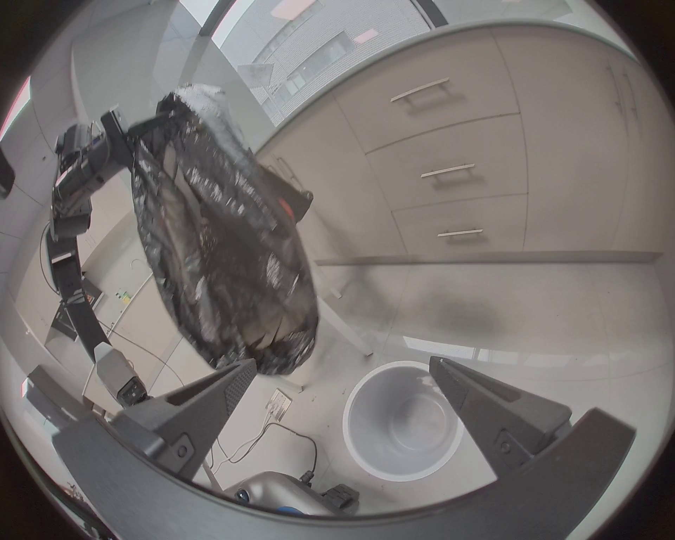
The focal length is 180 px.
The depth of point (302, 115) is forty-eight centimetres.
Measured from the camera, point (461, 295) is sixty-two centimetres away.
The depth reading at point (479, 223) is forty-nine centimetres.
